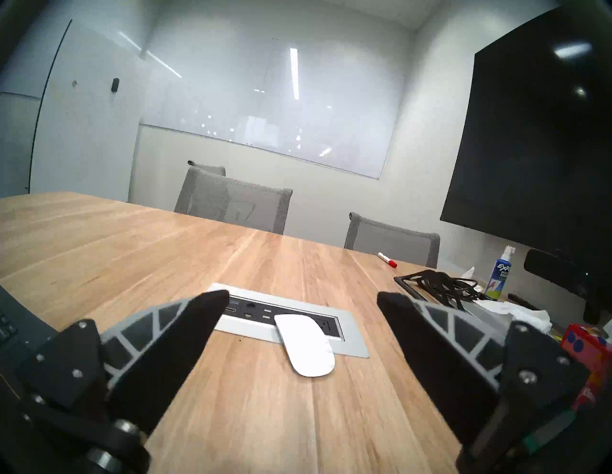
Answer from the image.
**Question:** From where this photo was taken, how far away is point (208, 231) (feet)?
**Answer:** 2.3ft

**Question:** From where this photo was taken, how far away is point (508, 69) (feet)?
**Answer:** 2.5ft

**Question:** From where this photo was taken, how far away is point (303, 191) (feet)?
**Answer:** 8.4ft

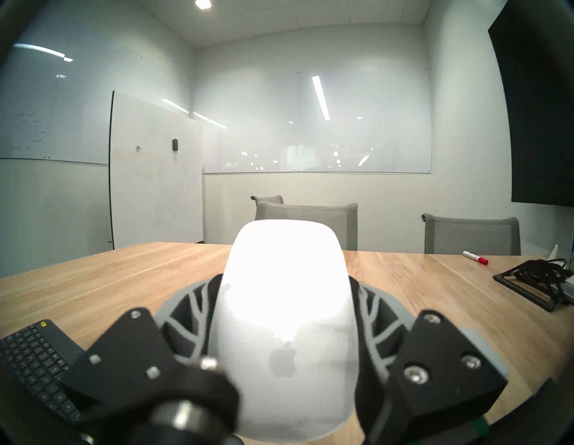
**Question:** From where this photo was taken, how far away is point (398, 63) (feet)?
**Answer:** 7.1ft

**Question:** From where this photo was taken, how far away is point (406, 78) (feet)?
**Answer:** 7.1ft

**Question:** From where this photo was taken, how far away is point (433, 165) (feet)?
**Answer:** 7.0ft

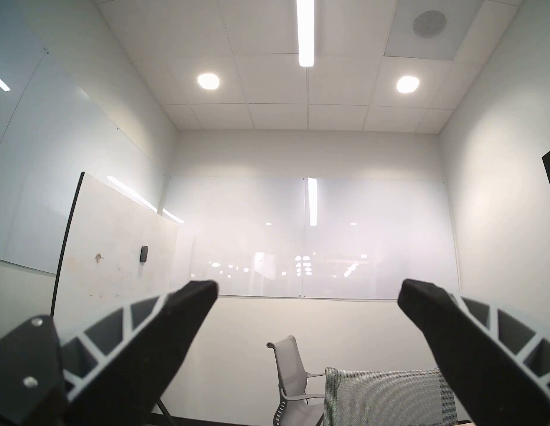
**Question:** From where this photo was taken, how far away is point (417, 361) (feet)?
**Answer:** 7.5ft

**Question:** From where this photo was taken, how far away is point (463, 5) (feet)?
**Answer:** 5.1ft

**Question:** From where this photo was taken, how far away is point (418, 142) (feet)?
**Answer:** 9.8ft

